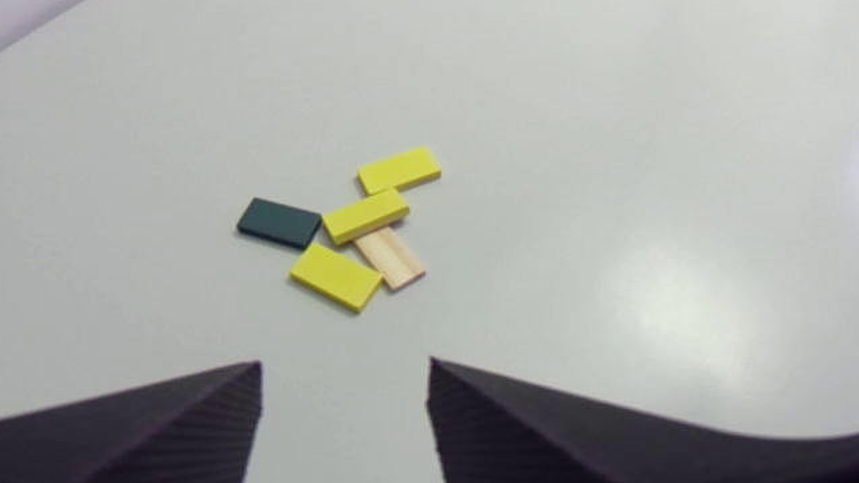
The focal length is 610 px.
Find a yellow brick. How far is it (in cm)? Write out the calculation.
Location: (321, 270)
Opposite edges: (299, 258), (372, 294)
Apparent size = √((372 - 299)² + (294 - 258)²) = 81 px
True size ≈ 4.1 cm
Depth = focal length · true size / apparent size = 610 · 4.1 / 81 = 30.9 cm
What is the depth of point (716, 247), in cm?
27.3
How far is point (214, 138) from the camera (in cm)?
37.7
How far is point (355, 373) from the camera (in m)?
0.27
